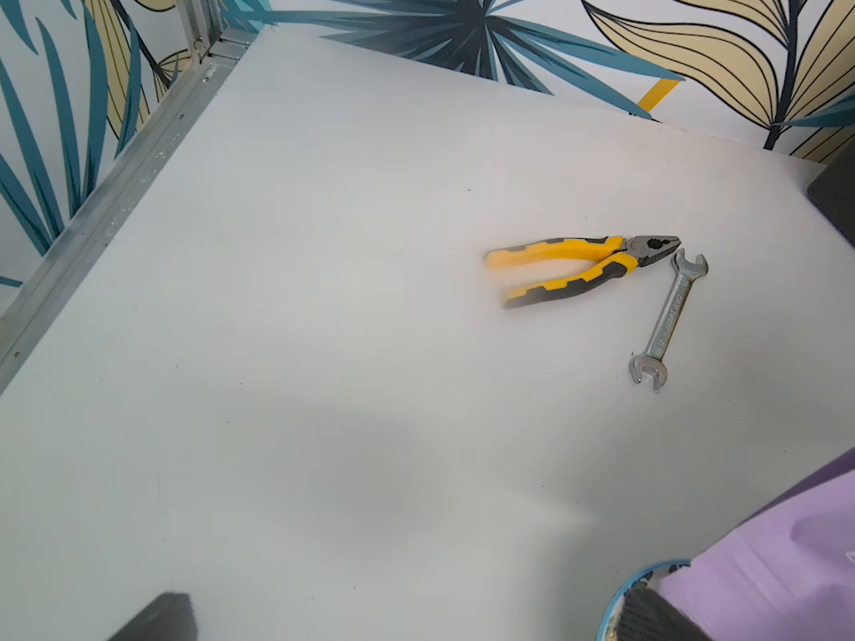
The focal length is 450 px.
The side of the gripper that the steel wrench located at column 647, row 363 is on is the right.
To be level with the steel wrench, the gripper must still advance 0.238 m.
